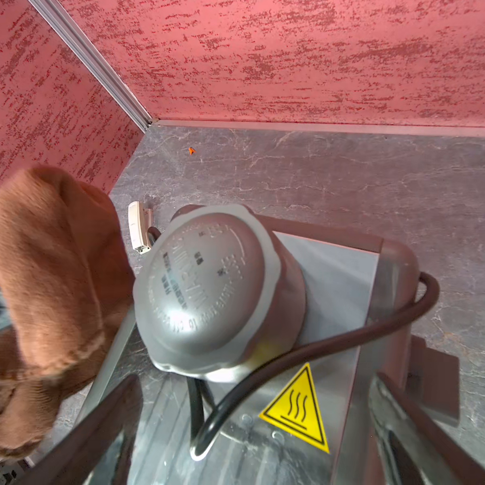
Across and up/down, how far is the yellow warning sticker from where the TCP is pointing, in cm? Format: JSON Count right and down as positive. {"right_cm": 1.8, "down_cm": 3.3}
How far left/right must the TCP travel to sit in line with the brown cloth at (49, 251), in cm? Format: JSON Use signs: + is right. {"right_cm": -9.9}
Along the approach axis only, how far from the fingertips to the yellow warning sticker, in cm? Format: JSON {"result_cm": 1.5}
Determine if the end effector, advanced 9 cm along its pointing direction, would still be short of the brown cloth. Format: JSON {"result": false}
